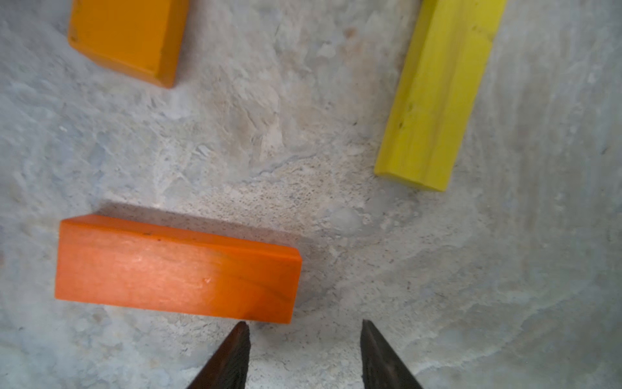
the yellow block located at [456, 26] along-axis offset from the gripper tips	5 centimetres
the orange block located at [126, 264] position wrt fingertips	left by 7 centimetres, up by 3 centimetres, forward by 0 centimetres
lateral move to align with the yellow block located at [456, 26]	right by 6 centimetres
